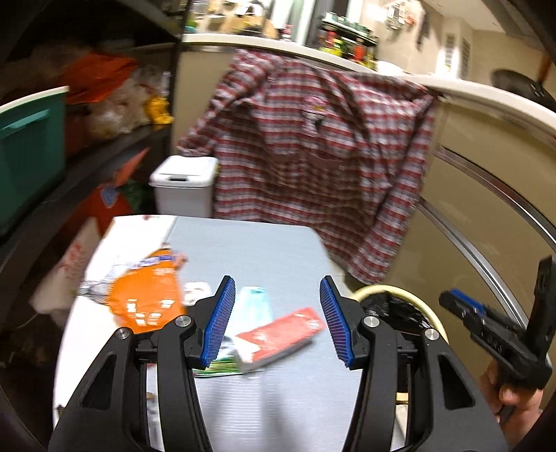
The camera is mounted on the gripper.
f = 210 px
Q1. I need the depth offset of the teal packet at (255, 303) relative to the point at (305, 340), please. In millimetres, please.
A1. 50

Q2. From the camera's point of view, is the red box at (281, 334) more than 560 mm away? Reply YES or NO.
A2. NO

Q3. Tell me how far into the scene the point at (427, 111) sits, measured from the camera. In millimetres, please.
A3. 472

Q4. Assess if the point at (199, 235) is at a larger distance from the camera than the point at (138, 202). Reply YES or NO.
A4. NO

